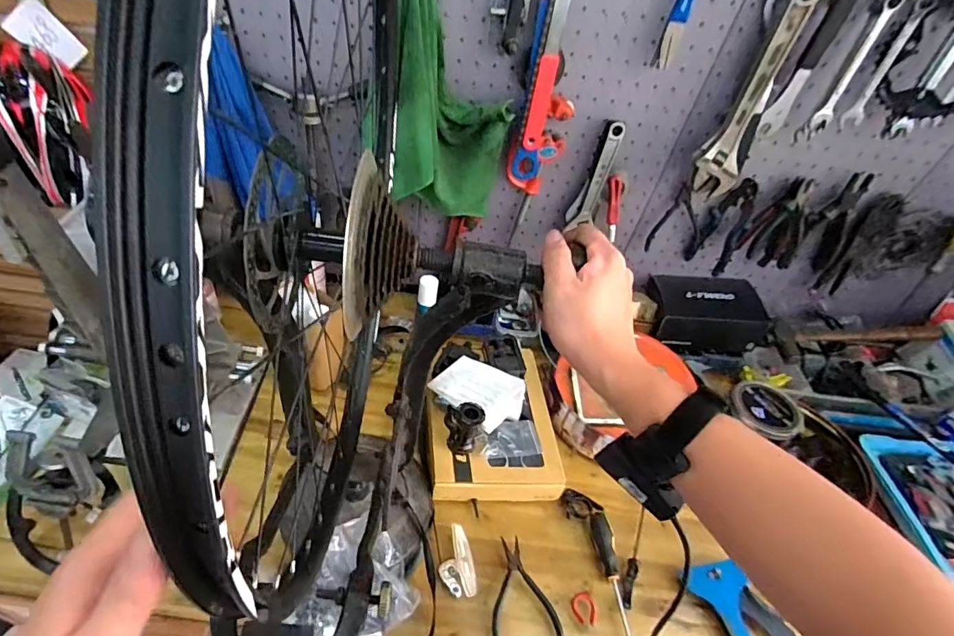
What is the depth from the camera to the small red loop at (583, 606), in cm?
72.2
